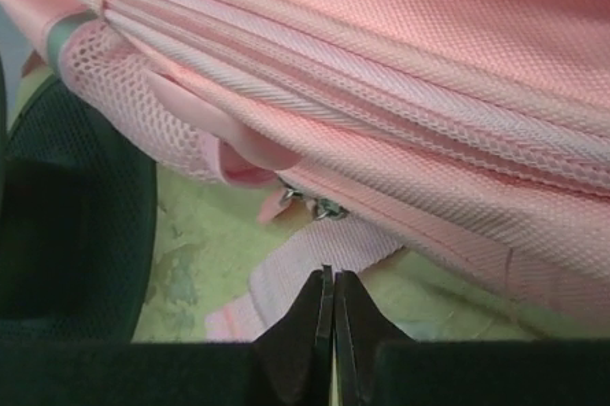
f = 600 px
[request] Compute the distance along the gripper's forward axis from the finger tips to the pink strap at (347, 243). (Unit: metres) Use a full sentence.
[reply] Projected onto the approach axis, the distance from the fingertips to the pink strap at (347, 243) comes to 0.031 metres.
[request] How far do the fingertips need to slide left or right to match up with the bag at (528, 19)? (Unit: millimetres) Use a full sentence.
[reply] The lateral move that lines the hand up with the bag at (528, 19) is 27 millimetres to the right.
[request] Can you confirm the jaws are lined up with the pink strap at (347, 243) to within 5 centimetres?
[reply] yes
